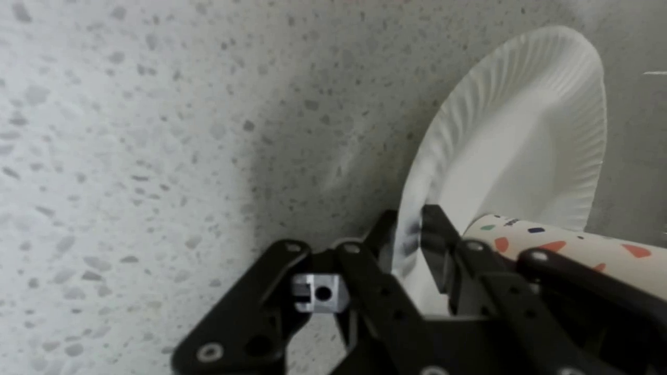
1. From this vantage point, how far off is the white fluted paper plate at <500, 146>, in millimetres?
about 207 mm
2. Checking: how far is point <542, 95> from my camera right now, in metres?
about 0.211 m
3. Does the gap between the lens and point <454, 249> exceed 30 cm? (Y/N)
N
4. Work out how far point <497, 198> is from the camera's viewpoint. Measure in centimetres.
about 22.1 cm
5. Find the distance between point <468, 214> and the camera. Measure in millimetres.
about 206 mm
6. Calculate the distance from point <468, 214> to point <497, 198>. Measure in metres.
about 0.028 m
